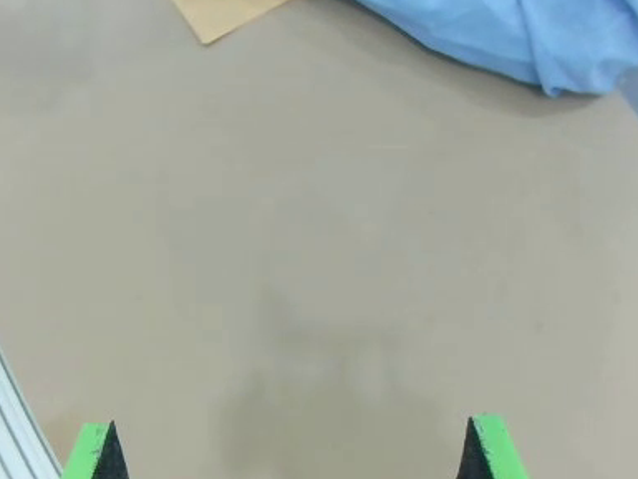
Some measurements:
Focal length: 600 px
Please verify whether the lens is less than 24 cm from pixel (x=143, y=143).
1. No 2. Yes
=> 1. No
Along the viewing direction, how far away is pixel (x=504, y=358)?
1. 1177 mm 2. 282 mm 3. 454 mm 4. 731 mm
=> 3. 454 mm
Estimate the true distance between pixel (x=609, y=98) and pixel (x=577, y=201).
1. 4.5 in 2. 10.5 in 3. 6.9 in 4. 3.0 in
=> 1. 4.5 in
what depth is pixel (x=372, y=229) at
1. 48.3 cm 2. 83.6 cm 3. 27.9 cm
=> 1. 48.3 cm
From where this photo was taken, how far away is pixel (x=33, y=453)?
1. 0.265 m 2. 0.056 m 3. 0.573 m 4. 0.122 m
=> 3. 0.573 m
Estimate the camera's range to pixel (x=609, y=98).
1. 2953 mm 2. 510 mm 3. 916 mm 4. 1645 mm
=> 2. 510 mm
